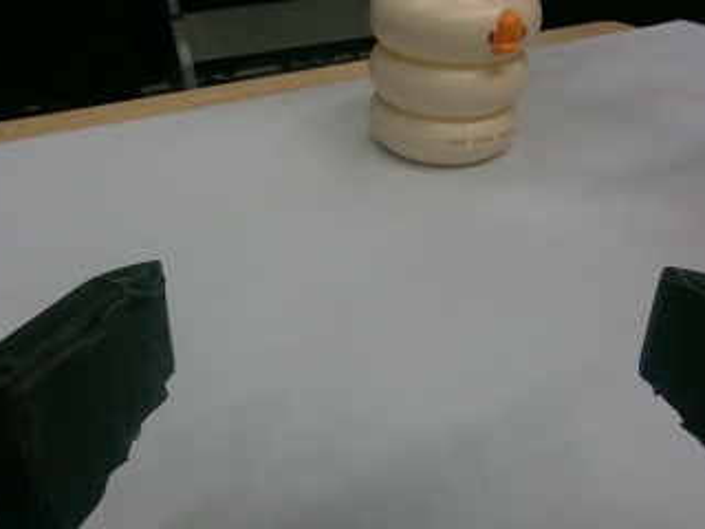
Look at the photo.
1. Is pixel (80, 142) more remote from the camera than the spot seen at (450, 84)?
Yes
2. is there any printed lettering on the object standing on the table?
yes, there's some small lettering near its base.
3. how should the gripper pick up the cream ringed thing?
close the jaws gently around its sides and lift it straight up, keeping it upright.
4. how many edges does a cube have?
12 edges
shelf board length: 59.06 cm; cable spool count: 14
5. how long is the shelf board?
59.06 cm
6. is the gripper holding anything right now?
no, it's empty
